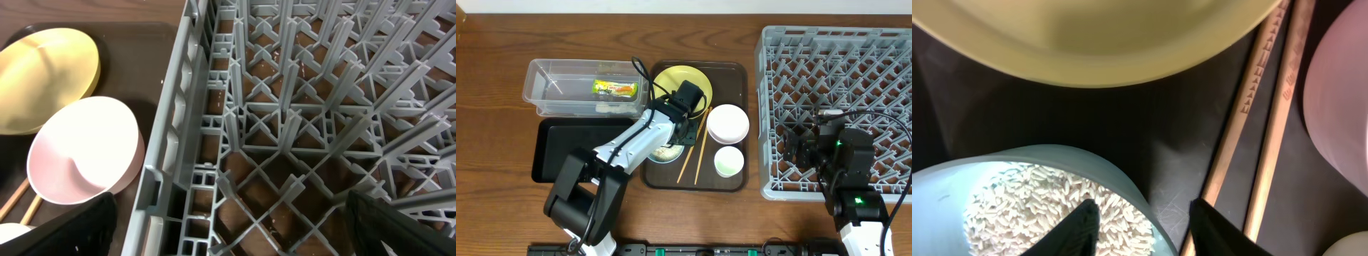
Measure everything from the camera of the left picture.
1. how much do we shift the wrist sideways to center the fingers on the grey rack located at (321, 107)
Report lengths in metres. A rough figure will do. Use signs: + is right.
+0.11
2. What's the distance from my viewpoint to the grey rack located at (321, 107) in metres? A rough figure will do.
0.27
